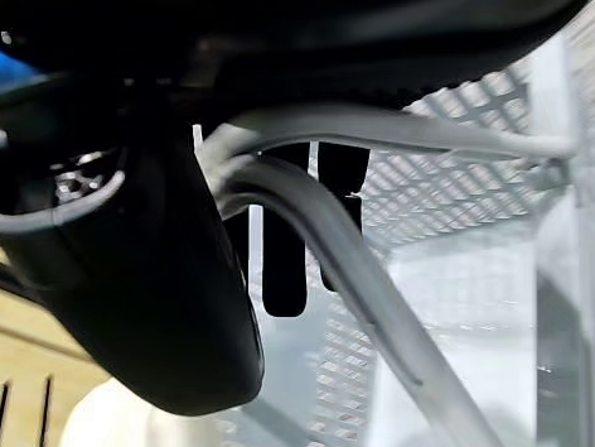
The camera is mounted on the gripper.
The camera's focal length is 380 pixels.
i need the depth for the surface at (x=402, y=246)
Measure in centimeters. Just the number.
38.9
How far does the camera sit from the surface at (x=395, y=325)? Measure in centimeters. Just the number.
8.8
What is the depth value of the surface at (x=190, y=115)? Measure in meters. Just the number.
0.064
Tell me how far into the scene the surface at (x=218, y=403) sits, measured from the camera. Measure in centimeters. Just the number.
7.7
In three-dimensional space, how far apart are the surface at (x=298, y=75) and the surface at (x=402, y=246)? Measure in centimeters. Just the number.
34.5
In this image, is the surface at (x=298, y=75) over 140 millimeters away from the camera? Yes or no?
no
